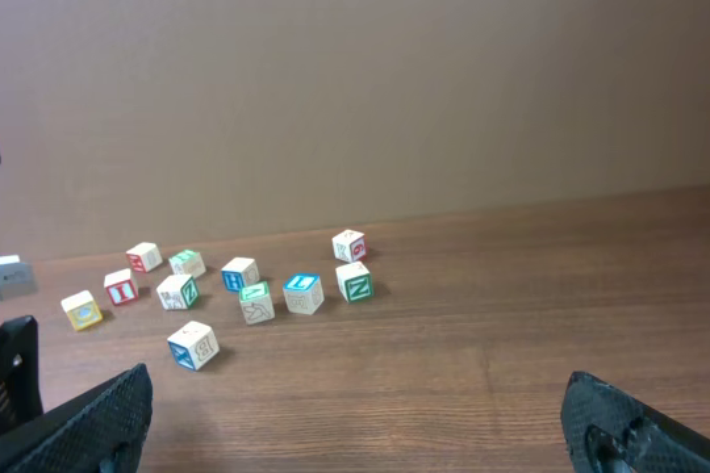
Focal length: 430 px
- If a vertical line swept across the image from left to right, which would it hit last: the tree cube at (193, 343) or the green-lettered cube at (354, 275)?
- the green-lettered cube
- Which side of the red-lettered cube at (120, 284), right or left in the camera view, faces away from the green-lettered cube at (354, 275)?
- left
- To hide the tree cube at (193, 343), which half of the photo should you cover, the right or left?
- left
